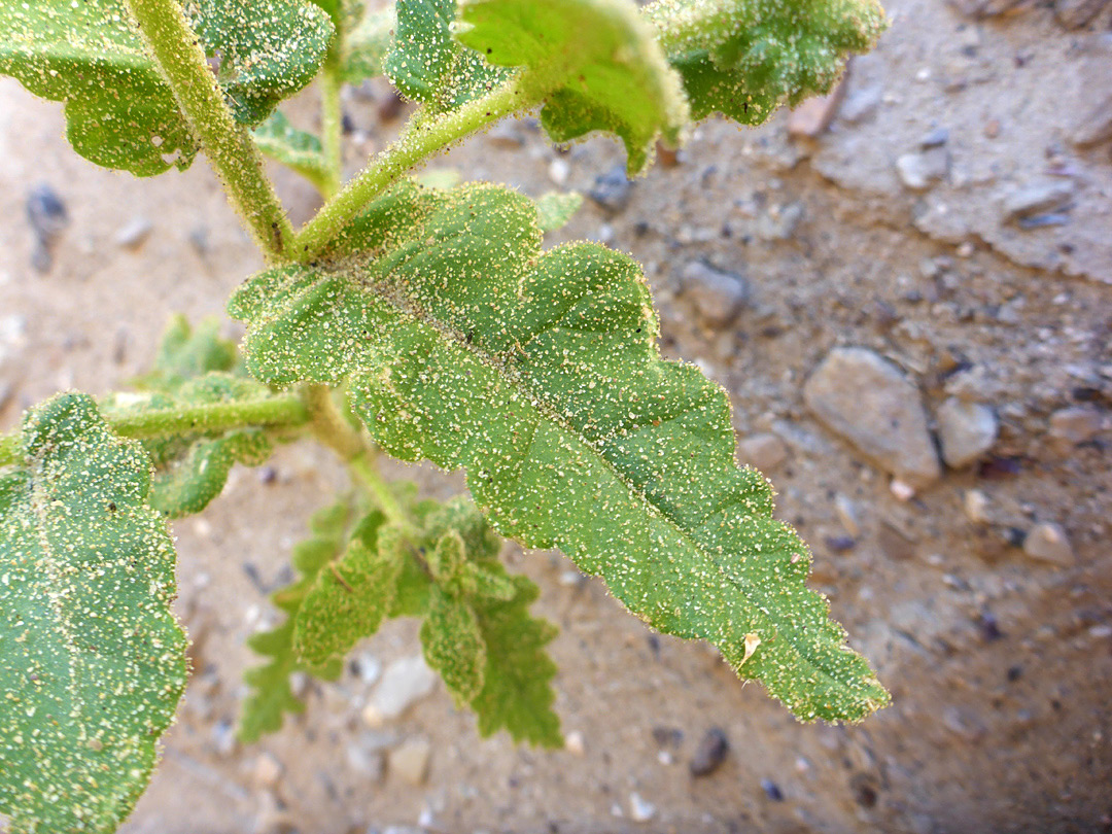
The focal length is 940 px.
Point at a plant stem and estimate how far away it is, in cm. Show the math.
Location: (405, 161)
Edges: (291, 247), (518, 80)
Size in the image = sqrt((518 - 291)^2 + (247 - 80)^2) = 282 px
True size: about 2.7 cm
Distance from the camera = focal length * true size / size in the image = 940 * 2.7 / 282 = 9.0 cm
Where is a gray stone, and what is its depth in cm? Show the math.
Location: (874, 413)
Edges: (824, 359), (937, 477)
Size in the image = sqrt((937 - 824)^2 + (477 - 359)^2) = 163 px
True size: about 2.7 cm
Distance from the camera = focal length * true size / size in the image = 940 * 2.7 / 163 = 15.6 cm
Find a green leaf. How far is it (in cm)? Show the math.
Location: (559, 420)
Edges: (350, 238), (884, 692)
Size in the image = sqrt((884 - 350)^2 + (692 - 238)^2) = 701 px
True size: about 6.9 cm
Distance from the camera = focal length * true size / size in the image = 940 * 6.9 / 701 = 9.3 cm
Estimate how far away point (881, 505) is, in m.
0.161
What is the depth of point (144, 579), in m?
0.090
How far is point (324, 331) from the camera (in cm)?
9.5
